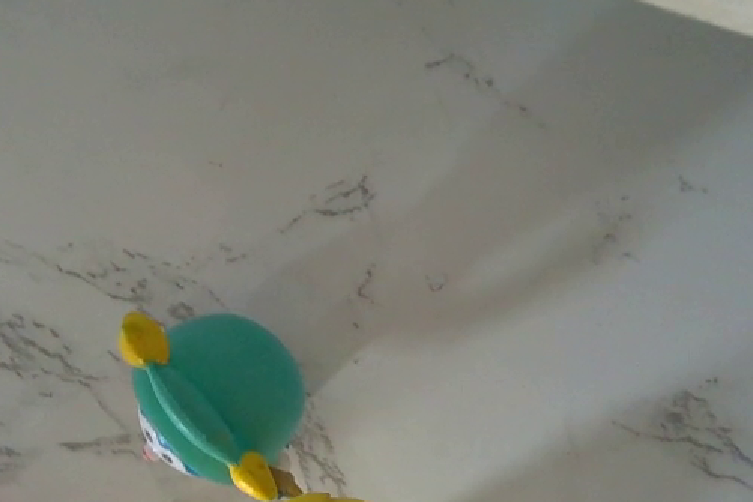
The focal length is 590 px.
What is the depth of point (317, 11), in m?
0.133
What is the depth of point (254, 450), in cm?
9.0
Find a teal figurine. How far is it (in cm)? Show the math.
Location: (217, 385)
Opposite edges: (139, 406), (303, 408)
Size in pixels = √((303 − 139)² + (408 − 406)²) = 164 px
True size ≈ 2.6 cm
Distance = focal length × true size / size in pixels = 590 × 2.6 / 164 = 9.4 cm
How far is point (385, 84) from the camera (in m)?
0.131
